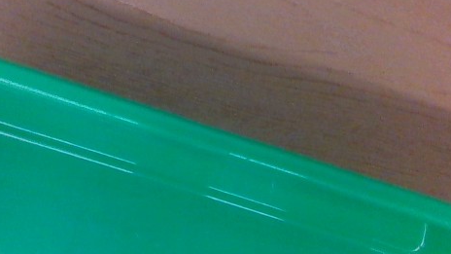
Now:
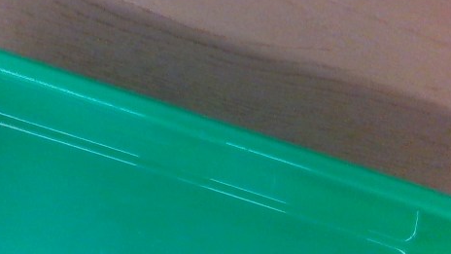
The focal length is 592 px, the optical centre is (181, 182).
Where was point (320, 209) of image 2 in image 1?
[324, 219]
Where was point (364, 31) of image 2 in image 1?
[369, 33]
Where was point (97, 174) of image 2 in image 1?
[92, 182]
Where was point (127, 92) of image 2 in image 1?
[122, 99]
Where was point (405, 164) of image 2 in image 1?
[412, 172]
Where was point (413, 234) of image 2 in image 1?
[421, 244]
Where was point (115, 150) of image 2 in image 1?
[110, 157]
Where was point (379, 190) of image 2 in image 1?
[388, 202]
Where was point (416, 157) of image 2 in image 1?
[423, 164]
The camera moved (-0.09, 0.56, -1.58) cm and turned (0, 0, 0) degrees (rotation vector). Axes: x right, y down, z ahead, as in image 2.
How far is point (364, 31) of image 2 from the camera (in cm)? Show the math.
In image 1: (369, 33)
Lens distortion: small
Without the rotation = (369, 33) rotated by (0, 0, 0) degrees = (369, 33)
Shift in x = 369 − 364 = 5 px, too small to triangulate
Estimated depth ≈ 42.9 cm
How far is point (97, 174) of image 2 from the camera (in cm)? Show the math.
In image 1: (92, 182)
Lens distortion: small
Without the rotation = (92, 182) rotated by (0, 0, 0) degrees = (92, 182)
Shift in y = 182 − 174 = 8 px, too small to triangulate
Estimated depth ≈ 41.9 cm
